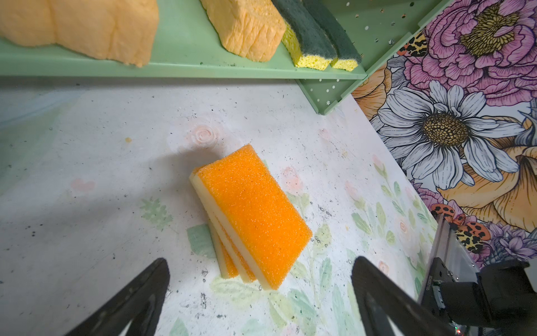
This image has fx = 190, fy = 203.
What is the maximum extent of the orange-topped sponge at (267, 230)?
4.5 inches
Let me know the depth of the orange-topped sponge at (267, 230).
6.9 inches
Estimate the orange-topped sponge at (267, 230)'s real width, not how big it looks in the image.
2.7 inches
